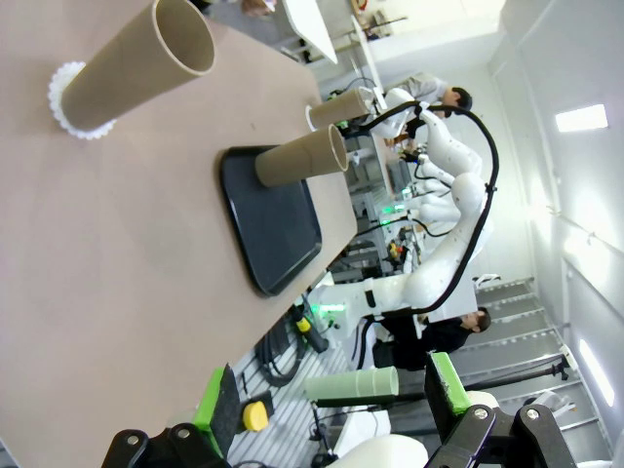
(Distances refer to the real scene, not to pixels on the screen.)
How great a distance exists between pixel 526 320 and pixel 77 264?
16.799 feet

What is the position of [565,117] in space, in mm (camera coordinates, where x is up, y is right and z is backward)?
(1141, 2363, -2580)

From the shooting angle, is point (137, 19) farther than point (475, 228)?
No

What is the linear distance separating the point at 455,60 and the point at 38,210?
474.9 centimetres

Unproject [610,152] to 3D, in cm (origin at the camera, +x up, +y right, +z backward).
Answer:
(69.6, 238.4, -204.3)

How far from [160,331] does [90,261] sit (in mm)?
116

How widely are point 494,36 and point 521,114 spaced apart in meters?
1.083

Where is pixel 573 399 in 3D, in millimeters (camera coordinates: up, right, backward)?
(-1542, 2535, -2513)

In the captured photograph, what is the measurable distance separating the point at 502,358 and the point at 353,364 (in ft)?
10.729

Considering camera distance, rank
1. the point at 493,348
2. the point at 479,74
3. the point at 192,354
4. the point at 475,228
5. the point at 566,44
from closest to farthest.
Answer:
1. the point at 192,354
2. the point at 475,228
3. the point at 566,44
4. the point at 493,348
5. the point at 479,74

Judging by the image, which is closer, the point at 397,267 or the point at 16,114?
the point at 16,114

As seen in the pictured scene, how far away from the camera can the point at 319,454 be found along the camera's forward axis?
895 millimetres

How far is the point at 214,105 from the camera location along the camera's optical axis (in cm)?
56.7

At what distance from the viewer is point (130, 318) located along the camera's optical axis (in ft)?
1.109

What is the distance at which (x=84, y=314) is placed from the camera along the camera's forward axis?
0.939 ft

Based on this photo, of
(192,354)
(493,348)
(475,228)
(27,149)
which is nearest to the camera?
(27,149)

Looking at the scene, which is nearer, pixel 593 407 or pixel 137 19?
pixel 137 19

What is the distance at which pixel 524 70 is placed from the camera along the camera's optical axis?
10.703 ft

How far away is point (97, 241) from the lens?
0.319 meters

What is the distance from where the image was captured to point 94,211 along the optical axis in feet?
1.046

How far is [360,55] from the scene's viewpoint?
11.946 ft

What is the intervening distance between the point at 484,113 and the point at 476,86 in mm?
414

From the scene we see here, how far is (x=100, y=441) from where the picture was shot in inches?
10.15
